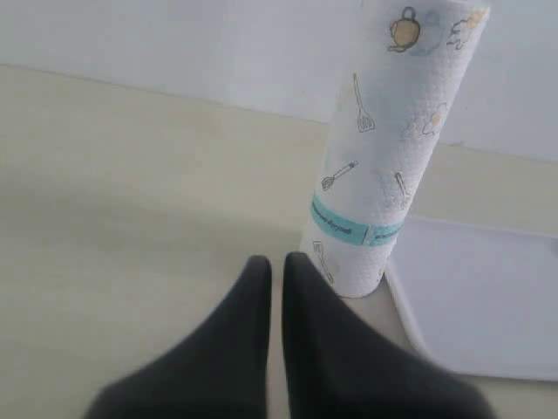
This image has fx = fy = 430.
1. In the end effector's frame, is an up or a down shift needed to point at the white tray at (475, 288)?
To aim directly at the white tray at (475, 288), the end effector must shift, in its own frame, down.
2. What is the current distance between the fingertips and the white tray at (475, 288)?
The fingertips are 35 centimeters from the white tray.
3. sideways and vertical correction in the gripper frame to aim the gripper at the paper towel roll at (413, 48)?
It's 8 centimeters to the right and 6 centimeters up.
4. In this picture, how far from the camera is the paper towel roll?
Estimated at 26 centimeters.
